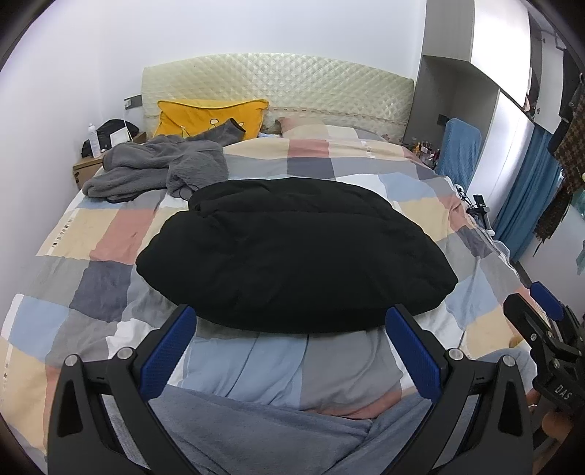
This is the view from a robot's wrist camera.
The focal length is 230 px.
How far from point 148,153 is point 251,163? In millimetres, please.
roughly 418 mm
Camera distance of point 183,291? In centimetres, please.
27.3 cm, roughly.
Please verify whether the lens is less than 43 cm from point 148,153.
no
